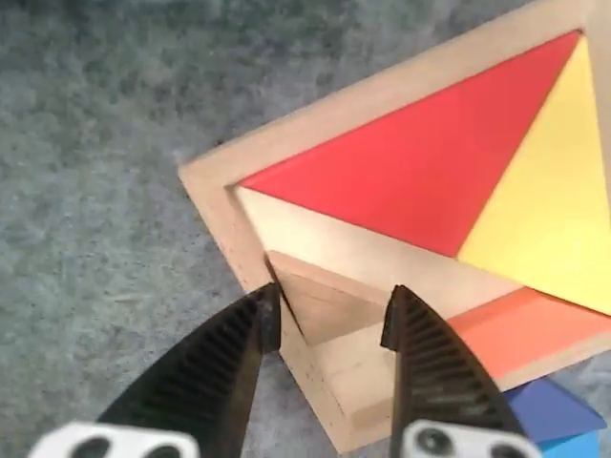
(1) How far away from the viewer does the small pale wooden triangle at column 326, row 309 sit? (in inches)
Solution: approx. 5.4 inches
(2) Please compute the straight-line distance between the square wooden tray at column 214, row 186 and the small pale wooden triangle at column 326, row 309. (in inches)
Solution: approx. 2.1 inches
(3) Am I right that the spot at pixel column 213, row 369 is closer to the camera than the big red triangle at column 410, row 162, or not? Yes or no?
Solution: yes
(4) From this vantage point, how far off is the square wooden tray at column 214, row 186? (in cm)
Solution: approx. 11.8 centimetres
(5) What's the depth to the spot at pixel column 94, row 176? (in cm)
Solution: approx. 12.1 centimetres
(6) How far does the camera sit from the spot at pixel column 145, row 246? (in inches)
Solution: approx. 5.2 inches
